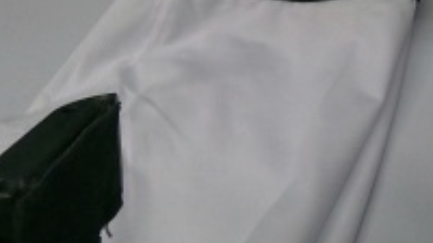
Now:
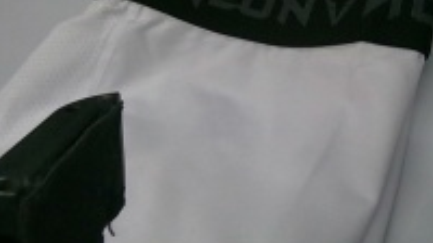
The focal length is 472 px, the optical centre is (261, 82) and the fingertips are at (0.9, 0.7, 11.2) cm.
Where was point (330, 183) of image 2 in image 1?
[345, 91]
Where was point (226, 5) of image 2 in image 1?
out of view
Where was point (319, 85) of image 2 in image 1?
[334, 27]
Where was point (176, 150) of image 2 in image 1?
[222, 82]
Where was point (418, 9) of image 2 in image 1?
out of view
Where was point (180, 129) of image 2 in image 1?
[224, 68]
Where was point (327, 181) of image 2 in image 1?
[343, 90]
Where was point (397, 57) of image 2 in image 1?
[394, 0]
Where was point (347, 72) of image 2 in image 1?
[355, 15]
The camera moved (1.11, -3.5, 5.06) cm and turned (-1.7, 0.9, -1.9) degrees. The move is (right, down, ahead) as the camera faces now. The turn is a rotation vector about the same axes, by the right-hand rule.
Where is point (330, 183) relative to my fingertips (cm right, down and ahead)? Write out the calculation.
Match in image 1: (345, 91)
Lens distortion: small
With the camera's turn undone = (345, 91) rotated by (1.7, -0.9, 1.9) degrees = (337, 80)
Shift in y = 80 - 183 = -103 px
Pixels from centre = 80 - 82 = -2 px
Depth = (focal length * move down - pixels from centre * move ahead) / shift = (472 * (-3.5) - (-2) * 5.06) / (-103) = (-1652 - (-10.12)) / (-103) = -1641.88 / (-103) = 15.9 cm
Right of the camera = (x - centre x) * depth / focal length = (330 - 261) * 15.9 / 472 = 2.3 cm
Down from the camera = (y - centre y) * depth / focal length = (183 - 82) * 15.9 / 472 = 3.4 cm
From the fingertips = (right, down, depth) - fingertips = (2.3, 3.4, 15.9) - (0.9, 0.7, 11.2) = (1.4, 2.7, 4.7) cm
Between the fingers? no
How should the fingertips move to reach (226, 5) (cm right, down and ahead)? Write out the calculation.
Match in image 1: out of view, so can't triangulate
Depth ≈ 21.9 cm
Right of the camera = (x - centre x) * depth / focal length = (226 - 261) * 21.9 / 472 = -1.6 cm
Down from the camera = (y - centre y) * depth / focal length = (5 - 82) * 21.9 / 472 = -3.6 cm
From the fingertips = (right, down, depth) - fingertips = (-1.6, -3.6, 21.9) - (0.9, 0.7, 11.2) = (-2.5, -4.3, 10.7) cm
Between the fingers? no
